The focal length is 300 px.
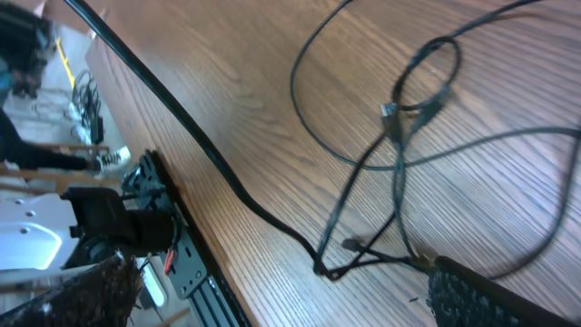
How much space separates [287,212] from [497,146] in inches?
9.16

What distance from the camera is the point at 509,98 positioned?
0.876 feet

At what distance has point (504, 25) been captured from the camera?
27.6 centimetres

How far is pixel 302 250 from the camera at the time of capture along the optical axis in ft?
1.162

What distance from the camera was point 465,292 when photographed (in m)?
0.077

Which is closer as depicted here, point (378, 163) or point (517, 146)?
point (517, 146)

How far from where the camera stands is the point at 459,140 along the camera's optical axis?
0.283m

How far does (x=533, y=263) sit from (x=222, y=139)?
383mm

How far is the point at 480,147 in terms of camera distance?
274 millimetres

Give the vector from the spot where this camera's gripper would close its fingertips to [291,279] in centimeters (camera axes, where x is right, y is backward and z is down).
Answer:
(0.5, -26.2, 10.7)

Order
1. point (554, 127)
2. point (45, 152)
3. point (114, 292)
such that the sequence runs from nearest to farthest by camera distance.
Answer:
1. point (114, 292)
2. point (554, 127)
3. point (45, 152)

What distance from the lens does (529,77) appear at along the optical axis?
0.261 meters

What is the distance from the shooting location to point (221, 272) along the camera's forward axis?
0.412m

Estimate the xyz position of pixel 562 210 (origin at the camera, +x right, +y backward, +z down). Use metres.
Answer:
(0.225, -0.239, 0.039)

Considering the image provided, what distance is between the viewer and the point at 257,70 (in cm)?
42.7

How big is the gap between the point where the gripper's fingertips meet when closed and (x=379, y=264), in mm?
244

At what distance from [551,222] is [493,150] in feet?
0.240

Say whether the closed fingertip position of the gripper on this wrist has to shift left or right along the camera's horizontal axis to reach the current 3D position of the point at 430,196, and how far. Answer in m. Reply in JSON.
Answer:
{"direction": "right", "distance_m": 0.142}

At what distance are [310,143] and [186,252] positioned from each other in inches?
9.18

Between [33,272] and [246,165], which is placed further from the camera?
[246,165]

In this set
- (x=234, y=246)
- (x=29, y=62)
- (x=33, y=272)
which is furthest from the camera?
(x=29, y=62)

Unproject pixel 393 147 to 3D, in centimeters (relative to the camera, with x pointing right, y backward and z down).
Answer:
(11.3, -31.5, -1.6)

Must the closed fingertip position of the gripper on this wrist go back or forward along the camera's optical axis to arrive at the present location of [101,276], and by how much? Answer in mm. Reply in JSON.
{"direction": "back", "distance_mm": 20}

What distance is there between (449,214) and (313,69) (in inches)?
9.07

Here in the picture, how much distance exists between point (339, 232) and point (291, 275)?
0.084 metres

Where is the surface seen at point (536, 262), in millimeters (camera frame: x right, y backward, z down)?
(208, -244, 84)

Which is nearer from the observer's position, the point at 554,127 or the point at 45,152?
the point at 554,127
